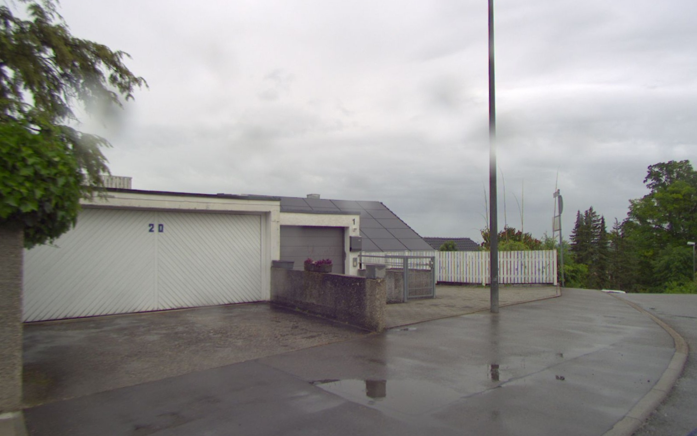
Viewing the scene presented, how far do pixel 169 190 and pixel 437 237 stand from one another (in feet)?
99.4

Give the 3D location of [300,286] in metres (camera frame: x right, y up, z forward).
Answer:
(-1.02, -1.39, 9.48)

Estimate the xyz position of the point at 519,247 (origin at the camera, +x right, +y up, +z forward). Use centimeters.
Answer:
(556, -95, 1545)

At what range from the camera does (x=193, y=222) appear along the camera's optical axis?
378 inches

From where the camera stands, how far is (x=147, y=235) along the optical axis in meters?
8.92

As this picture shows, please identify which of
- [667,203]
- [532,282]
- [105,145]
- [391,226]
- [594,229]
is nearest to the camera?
[105,145]

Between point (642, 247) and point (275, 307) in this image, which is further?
point (642, 247)

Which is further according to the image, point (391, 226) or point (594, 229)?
point (594, 229)

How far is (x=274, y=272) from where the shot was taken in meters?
10.5

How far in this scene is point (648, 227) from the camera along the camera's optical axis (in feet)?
272

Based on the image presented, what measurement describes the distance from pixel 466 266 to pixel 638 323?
7.30 m

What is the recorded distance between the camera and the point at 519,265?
1539 cm

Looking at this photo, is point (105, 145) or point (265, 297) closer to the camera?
point (105, 145)

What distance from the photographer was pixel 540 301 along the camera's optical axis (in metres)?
10.3

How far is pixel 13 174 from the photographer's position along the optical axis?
3.56m

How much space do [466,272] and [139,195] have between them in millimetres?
10536

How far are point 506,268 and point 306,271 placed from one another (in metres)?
8.05

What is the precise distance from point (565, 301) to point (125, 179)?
12.4m

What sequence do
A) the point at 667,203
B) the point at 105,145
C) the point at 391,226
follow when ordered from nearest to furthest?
the point at 105,145 < the point at 391,226 < the point at 667,203

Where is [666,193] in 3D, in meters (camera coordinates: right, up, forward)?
(50.23, 3.70, 77.19)

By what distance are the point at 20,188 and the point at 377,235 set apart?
19.1 m

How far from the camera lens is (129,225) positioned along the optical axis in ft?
28.5

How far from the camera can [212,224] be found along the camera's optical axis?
9.90 metres
